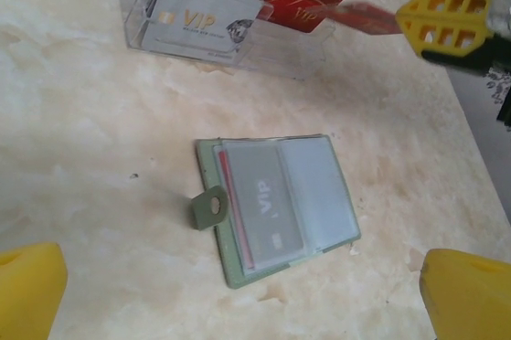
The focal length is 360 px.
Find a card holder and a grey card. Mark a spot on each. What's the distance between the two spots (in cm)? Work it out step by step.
Card holder: at (319, 189), depth: about 31.8 cm
Grey card: at (265, 203), depth: about 27.5 cm
Difference in the image plane: about 5.1 cm
Depth difference = 31.8 - 27.5 = 4.3 cm
Total distance = sqrt(difference in the image plane^2 + depth difference^2) = sqrt(5.1^2 + 4.3^2) = 6.7 cm
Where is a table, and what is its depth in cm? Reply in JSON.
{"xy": [47, 94], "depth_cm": 21.0}
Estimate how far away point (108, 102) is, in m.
0.233
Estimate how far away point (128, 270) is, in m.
0.202
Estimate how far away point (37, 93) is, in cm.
20.7
